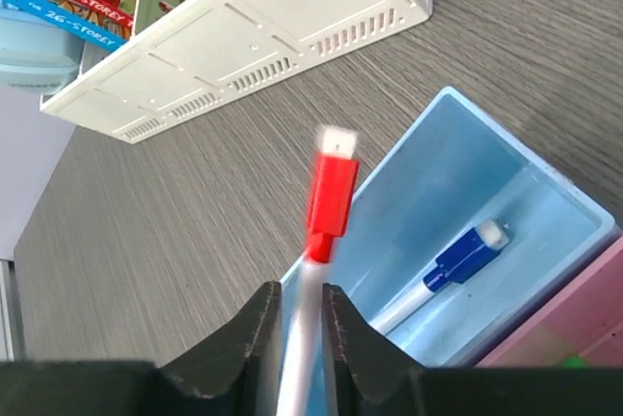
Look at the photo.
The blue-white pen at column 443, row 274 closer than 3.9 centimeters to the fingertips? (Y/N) N
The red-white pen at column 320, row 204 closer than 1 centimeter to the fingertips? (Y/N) N
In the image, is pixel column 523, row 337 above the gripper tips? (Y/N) N
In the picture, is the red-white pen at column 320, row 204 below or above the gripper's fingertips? above
